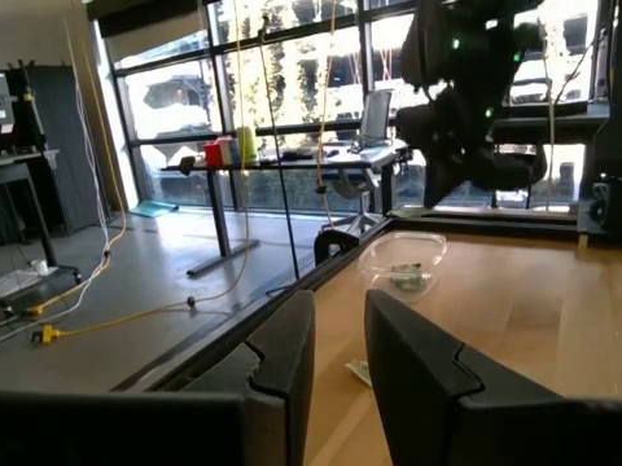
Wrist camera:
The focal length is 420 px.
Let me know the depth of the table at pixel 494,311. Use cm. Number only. 49.2
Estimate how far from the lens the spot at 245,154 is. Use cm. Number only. 231.5
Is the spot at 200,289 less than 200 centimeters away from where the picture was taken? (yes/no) No
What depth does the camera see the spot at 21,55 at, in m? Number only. 3.581
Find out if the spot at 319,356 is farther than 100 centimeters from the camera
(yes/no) No
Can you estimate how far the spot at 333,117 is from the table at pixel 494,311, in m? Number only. 3.030
